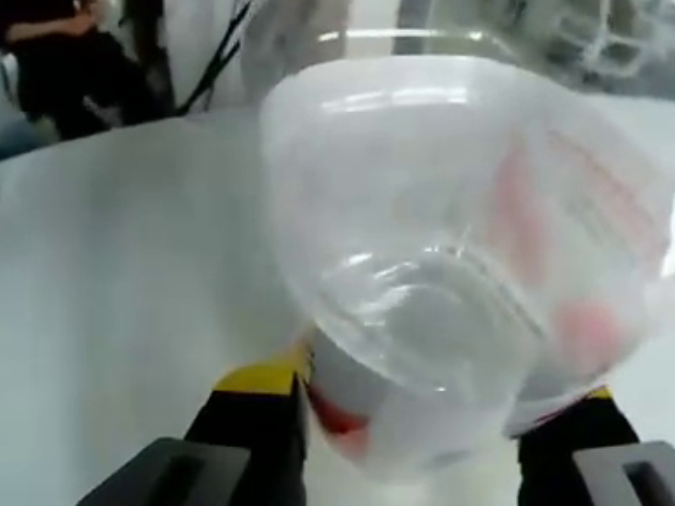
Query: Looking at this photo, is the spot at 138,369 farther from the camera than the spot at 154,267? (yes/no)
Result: no
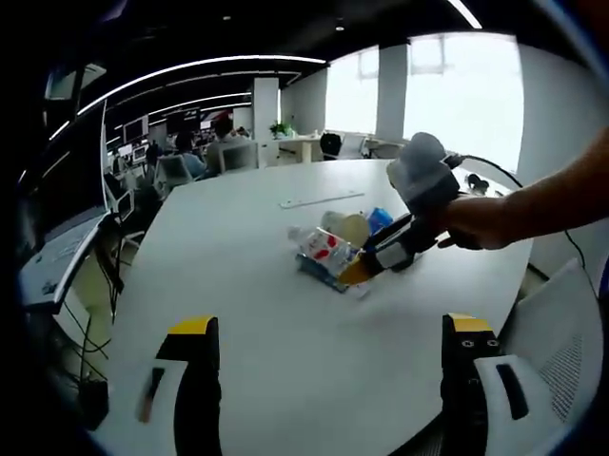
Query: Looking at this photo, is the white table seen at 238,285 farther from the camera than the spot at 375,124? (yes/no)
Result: no
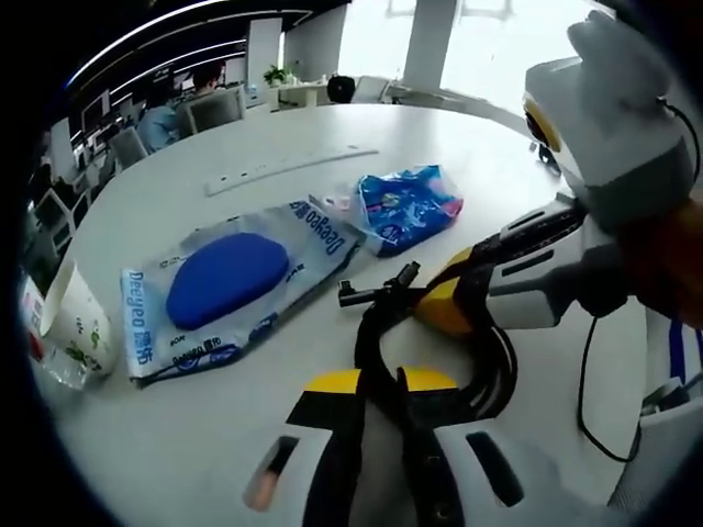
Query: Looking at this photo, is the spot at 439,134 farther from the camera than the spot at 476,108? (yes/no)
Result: no
